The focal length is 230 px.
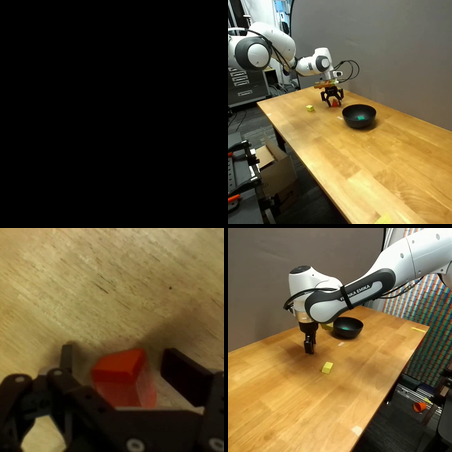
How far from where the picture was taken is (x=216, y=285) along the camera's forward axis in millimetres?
149

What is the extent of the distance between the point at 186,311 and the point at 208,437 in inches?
3.69

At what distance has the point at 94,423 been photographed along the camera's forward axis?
79mm

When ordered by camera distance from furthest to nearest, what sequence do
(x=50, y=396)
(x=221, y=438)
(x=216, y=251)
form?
1. (x=216, y=251)
2. (x=50, y=396)
3. (x=221, y=438)

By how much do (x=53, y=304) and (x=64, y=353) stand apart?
0.037 m

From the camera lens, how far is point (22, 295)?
0.154 m

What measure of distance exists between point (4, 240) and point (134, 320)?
103 mm

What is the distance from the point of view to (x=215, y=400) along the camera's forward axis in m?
0.099

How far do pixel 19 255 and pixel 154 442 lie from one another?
0.137 m

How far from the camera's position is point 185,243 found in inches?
5.64

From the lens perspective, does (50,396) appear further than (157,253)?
No

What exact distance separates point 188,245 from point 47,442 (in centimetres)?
18.0

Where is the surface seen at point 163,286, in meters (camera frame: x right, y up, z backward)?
(0.031, 0.034, -0.150)

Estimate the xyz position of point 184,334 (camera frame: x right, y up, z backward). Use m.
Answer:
(0.047, 0.004, -0.158)

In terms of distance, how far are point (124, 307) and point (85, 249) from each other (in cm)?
4.5

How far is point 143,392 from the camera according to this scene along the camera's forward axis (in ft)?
0.470

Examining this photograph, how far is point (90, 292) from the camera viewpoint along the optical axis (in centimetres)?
15.3

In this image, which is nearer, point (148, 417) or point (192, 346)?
point (148, 417)

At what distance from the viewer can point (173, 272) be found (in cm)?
14.8

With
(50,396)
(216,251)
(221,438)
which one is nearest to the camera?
(221,438)

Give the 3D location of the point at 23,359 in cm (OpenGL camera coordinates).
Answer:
(-6.8, -1.5, -16.7)

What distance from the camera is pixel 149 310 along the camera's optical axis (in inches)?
6.08
